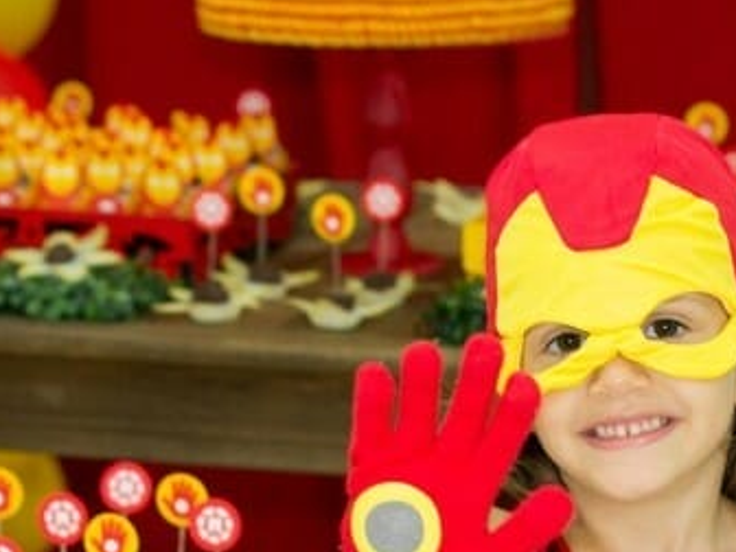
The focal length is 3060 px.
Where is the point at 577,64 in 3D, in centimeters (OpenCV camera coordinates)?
(27, -28, 401)

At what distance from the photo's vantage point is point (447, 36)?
10.7 feet

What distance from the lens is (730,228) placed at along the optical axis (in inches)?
71.7

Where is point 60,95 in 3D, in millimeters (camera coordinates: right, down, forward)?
(-384, -226, 3815)

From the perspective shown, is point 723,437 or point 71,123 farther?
point 71,123

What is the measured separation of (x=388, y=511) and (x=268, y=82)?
2.56 metres

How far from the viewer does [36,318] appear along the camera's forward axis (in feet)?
10.9

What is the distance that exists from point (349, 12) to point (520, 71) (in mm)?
786

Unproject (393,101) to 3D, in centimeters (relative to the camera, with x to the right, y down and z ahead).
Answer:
(3, -20, 351)

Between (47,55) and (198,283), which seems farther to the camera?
(47,55)

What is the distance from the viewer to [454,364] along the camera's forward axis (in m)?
3.11

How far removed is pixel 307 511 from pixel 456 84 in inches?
26.5

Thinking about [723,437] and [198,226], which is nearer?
[723,437]

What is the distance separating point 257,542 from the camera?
4.37 m

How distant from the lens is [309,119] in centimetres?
422

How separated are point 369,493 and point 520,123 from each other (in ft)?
7.83

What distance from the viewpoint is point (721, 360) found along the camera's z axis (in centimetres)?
180

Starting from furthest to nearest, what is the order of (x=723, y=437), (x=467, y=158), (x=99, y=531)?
1. (x=467, y=158)
2. (x=99, y=531)
3. (x=723, y=437)

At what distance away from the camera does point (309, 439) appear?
3.25 m

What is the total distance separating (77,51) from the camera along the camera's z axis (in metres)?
4.35

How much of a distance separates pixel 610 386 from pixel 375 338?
1.43m

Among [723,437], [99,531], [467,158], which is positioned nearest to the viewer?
[723,437]

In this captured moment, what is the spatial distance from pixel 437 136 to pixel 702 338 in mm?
2313
